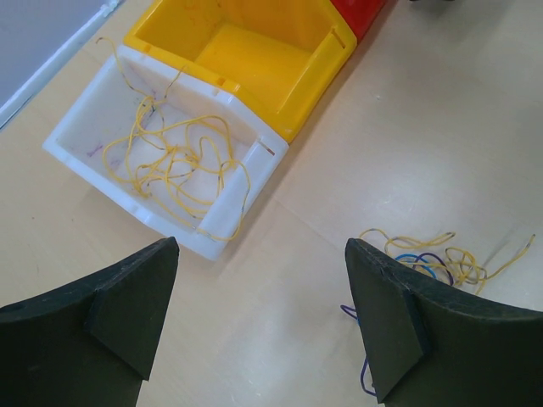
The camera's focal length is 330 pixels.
> How far in front of the tool tip does the yellow bin at (274, 52) sit along the gripper's axis, ignoring sideways offset, in m? Just the number.
0.274
> Measure the gap from the fingertips to the white bin at (100, 118). (in m) Just the number.
0.252
> Where does the yellow bin at (274, 52) sit laterally compared with the fingertips, in m?
right: 0.007
